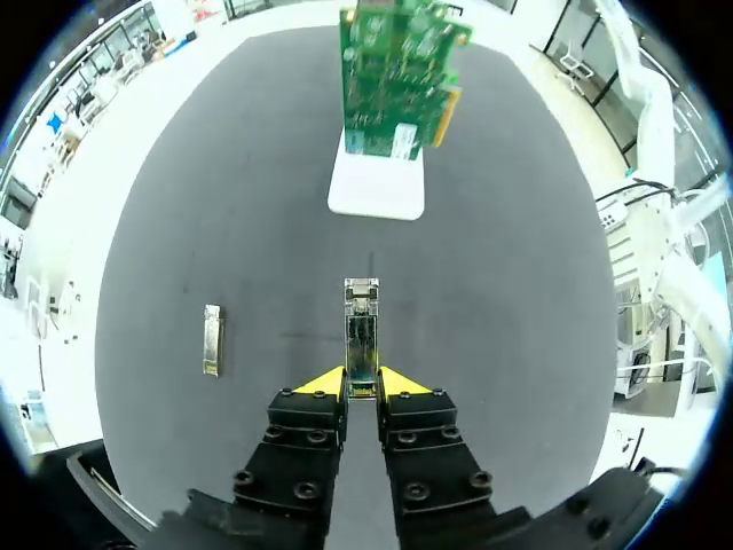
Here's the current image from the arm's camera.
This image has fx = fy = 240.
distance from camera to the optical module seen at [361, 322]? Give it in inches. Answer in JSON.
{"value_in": 4.5}

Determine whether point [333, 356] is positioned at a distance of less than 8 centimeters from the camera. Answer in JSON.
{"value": false}

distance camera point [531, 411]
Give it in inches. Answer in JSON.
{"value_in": 6.3}

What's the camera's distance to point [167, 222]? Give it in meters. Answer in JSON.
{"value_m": 0.189}

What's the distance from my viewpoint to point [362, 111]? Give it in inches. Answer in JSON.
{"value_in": 5.0}

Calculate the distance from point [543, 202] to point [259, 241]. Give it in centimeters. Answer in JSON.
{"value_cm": 30.2}

